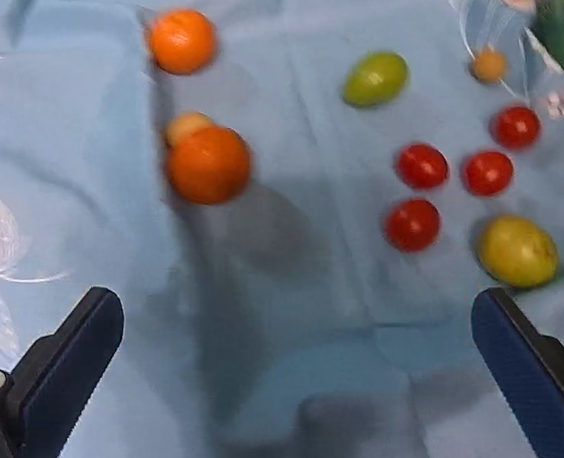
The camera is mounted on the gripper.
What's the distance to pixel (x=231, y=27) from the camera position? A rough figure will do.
The camera is 28 centimetres from pixel (x=231, y=27).
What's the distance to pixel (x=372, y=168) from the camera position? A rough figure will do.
The camera is 24 centimetres from pixel (x=372, y=168).
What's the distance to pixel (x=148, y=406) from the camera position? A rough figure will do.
The camera is 17 centimetres from pixel (x=148, y=406).
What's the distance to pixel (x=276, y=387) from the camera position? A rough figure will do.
The camera is 17 centimetres from pixel (x=276, y=387).
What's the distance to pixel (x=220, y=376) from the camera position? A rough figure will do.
The camera is 18 centimetres from pixel (x=220, y=376).
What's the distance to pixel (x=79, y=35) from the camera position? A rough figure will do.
The camera is 26 centimetres from pixel (x=79, y=35).
